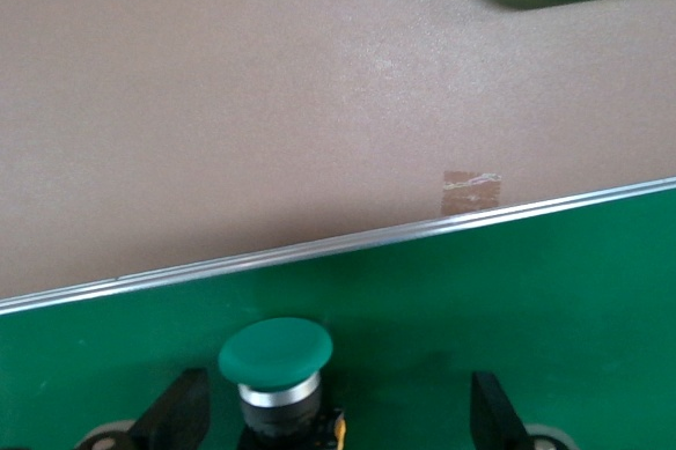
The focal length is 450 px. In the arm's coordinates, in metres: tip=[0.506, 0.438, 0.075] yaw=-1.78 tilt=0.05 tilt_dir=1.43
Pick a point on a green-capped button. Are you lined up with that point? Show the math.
Green-capped button: pixel (276, 373)
Where the gripper would land: (346, 370)
Error right in the picture ≈ -0.021 m
Error up in the picture ≈ 0.011 m
Picture right, in the arm's axes = (cos(yaw), sin(yaw)) = (cos(-1.78), sin(-1.78)) = (-0.208, -0.978)
Picture up, in the arm's axes = (-sin(yaw), cos(yaw)) = (0.978, -0.208)
Move = error right · picture right + error up · picture up = -0.021 · (-0.208, -0.978) + 0.011 · (0.978, -0.208) = (0.015, 0.018) m
New position = tip + move = (0.506, 0.438) + (0.015, 0.018) = (0.521, 0.456) m
Distance to move = √(0.015² + 0.018²) = 0.023 m
Lined up (within 0.02 m)? 0.023 ≥ 0.02, so no
